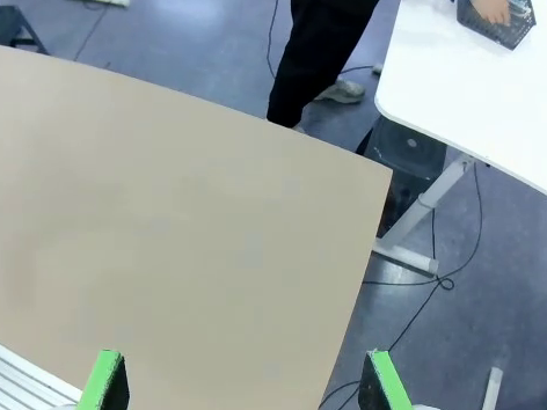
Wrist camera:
> Tell me the distance from the viewpoint to the table at pixel [129, 209]. Answer in millimeters. No need to be exact. Don't use digits.
Seven hundred nineteen millimetres
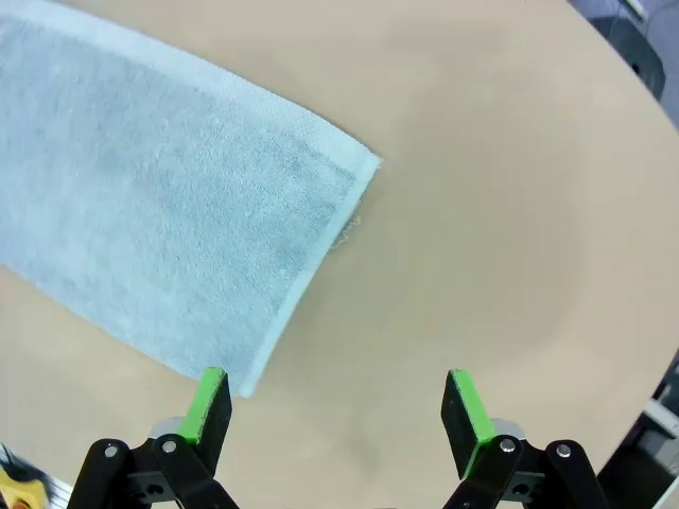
> Tell me the distance from the viewpoint to the pale blue-grey towel at pixel [160, 212]. Answer in millimeters. No need to be exact. Don't use digits.
Two hundred nineteen millimetres
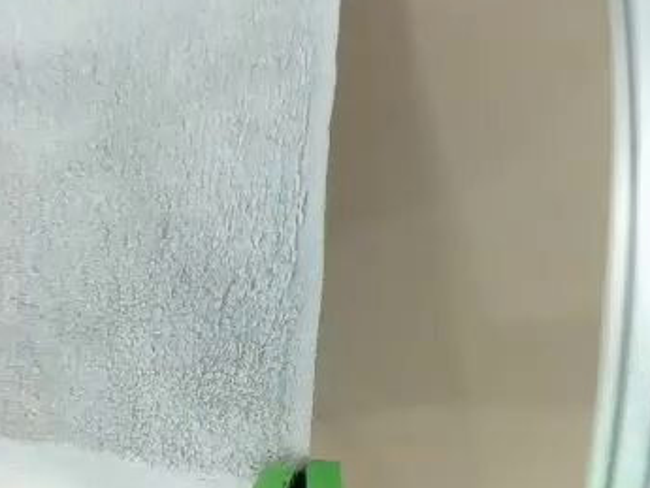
> Tell me the distance from the viewpoint to the towel at pixel [16, 142]. Answer in millimeters. No need to be exact. Don't use digits.
One hundred ninety-six millimetres
